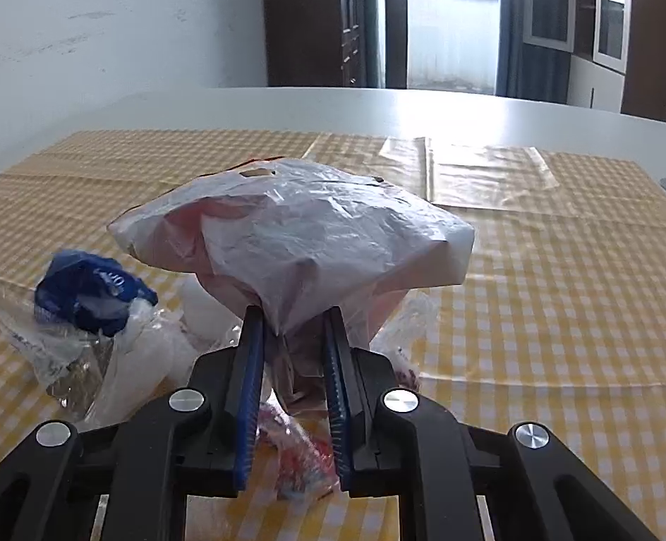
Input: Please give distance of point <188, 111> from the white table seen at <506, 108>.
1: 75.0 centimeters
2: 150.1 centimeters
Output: 1: 75.0 centimeters
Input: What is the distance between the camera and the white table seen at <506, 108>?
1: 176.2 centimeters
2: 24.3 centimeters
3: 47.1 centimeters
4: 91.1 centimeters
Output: 4: 91.1 centimeters
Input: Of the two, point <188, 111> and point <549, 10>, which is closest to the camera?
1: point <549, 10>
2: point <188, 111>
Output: 2: point <188, 111>
